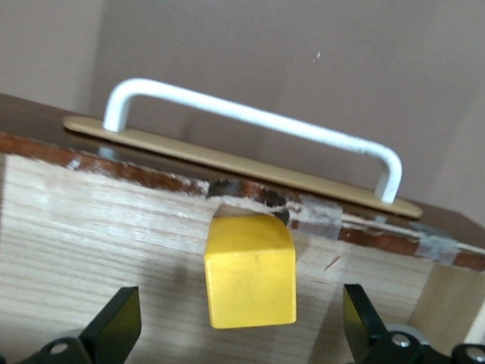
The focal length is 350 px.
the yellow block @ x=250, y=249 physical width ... 5 cm
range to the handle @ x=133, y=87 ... 18 cm
